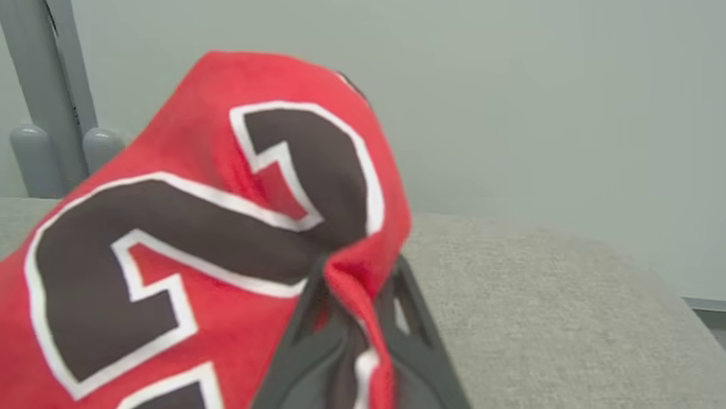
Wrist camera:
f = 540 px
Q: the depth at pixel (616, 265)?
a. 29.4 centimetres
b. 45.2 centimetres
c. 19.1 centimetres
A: a
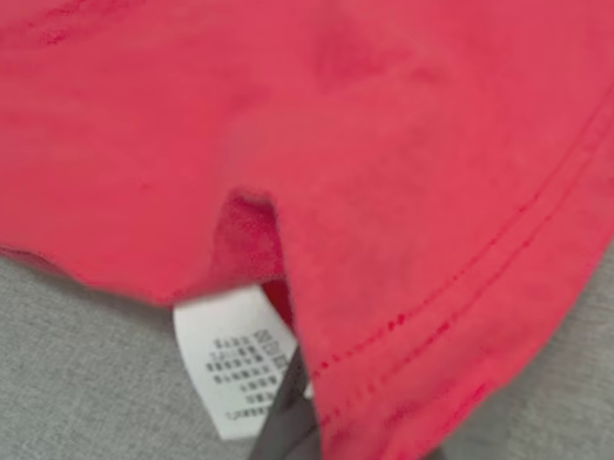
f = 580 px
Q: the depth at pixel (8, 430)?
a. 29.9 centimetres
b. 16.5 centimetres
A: b
